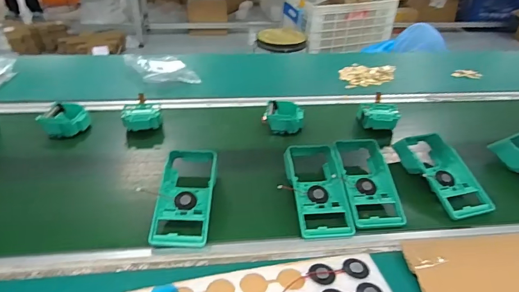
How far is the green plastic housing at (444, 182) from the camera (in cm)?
67.5
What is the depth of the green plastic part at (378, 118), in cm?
81.9
